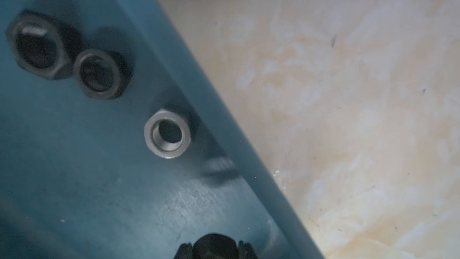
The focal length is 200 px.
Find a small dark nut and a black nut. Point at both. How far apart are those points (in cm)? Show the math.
Small dark nut: at (214, 250), depth ~ 8.6 cm
Black nut: at (45, 42), depth ~ 9.5 cm
Difference across the image ~ 12.0 cm
Depth difference = 9.5 - 8.6 = 0.9 cm
Total distance = sqrt(difference across the image**2 + depth difference**2) = sqrt(12.0**2 + 0.9**2) = 12.0 cm
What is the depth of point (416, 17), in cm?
9.5
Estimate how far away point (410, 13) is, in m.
0.095
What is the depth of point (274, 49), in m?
0.100
